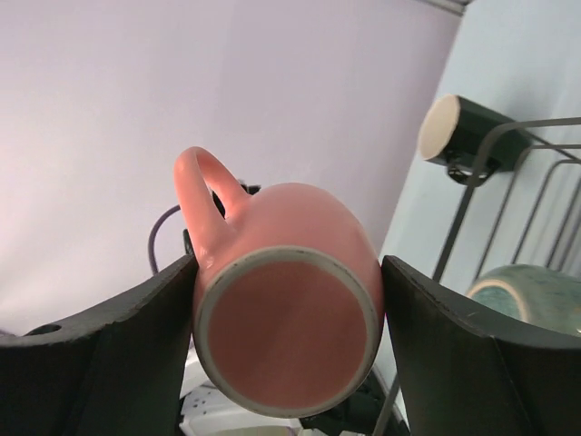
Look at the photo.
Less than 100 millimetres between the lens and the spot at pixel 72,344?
yep
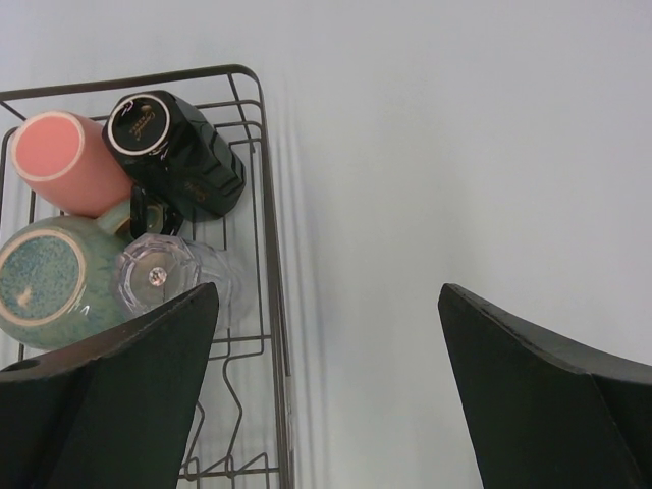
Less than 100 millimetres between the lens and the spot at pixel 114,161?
nope
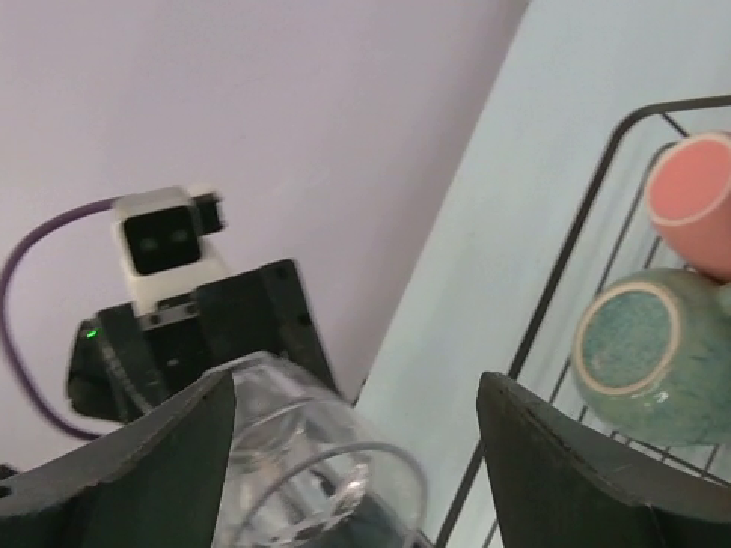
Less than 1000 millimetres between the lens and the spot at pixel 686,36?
yep
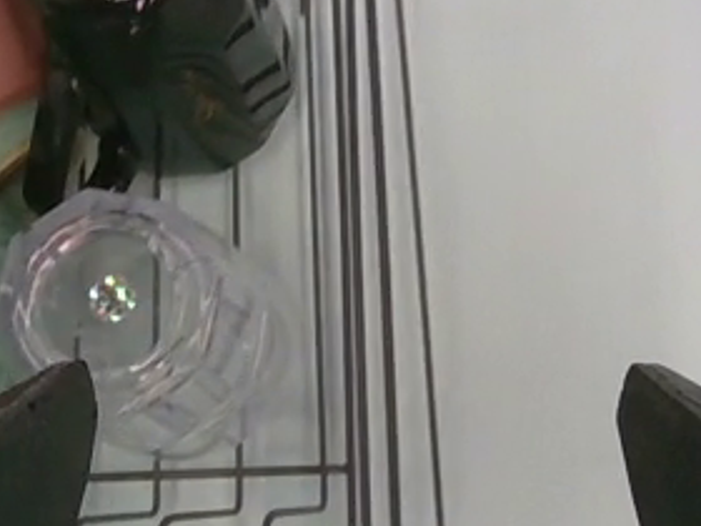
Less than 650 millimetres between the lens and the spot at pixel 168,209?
yep
